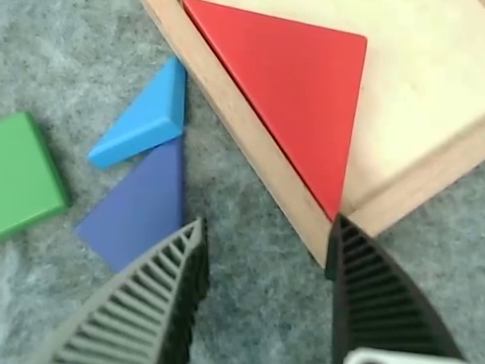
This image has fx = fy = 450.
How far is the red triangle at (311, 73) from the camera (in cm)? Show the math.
Physical size ≈ 5.0 cm
Opposite edges: (255, 112), (364, 37)
Size in the image = sqrt((364 - 255)^2 + (112 - 37)^2) = 132 px
Depth = focal length * physical size / size in the image = 450 * 5.0 / 132 = 17.0 cm
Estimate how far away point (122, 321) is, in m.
0.088
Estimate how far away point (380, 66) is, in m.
0.175
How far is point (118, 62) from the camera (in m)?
0.166
